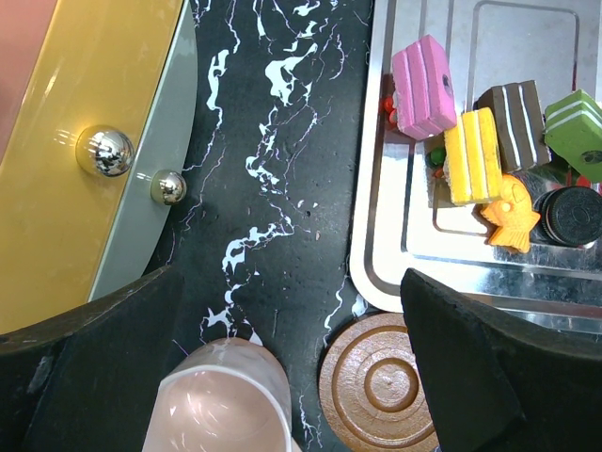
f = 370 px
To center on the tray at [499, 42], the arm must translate right.
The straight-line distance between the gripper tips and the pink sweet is 199 mm.
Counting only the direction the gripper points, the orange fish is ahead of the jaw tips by 106 mm.
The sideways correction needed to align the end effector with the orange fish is 166 mm right.
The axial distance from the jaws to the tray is 231 mm.
